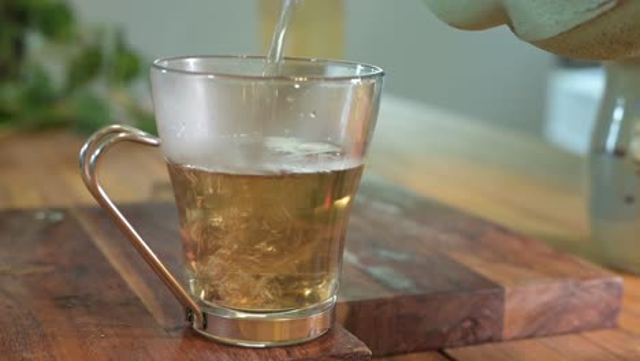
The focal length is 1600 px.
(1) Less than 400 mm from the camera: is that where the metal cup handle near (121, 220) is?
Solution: No
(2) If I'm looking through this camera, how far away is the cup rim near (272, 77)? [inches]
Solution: Approximately 21.5 in.
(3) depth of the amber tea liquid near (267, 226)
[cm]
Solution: Estimated at 56.0 cm.
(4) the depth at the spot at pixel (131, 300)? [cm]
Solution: Close to 62.0 cm.
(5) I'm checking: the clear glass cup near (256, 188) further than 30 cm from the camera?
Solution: Yes
